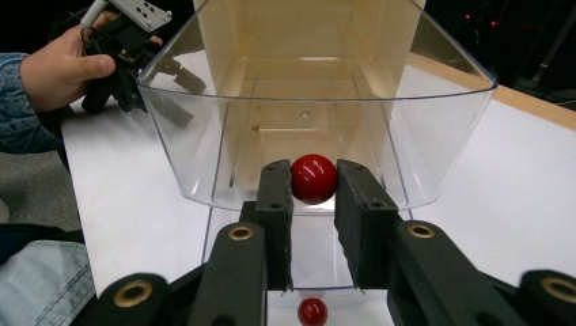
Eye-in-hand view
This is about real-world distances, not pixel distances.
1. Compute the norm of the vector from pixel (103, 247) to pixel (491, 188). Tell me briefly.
Roughly 35.0 centimetres.
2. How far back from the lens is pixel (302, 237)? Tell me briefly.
Pixel (302, 237) sits about 24.5 centimetres away.
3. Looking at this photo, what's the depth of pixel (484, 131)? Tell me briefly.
Close to 35.1 centimetres.
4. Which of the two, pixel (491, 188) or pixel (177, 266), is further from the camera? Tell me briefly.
Pixel (491, 188) is the farther one.
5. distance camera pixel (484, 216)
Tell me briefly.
Pixel (484, 216) sits about 25.7 centimetres away.
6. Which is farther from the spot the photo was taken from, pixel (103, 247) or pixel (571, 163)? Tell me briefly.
Pixel (571, 163) is further.
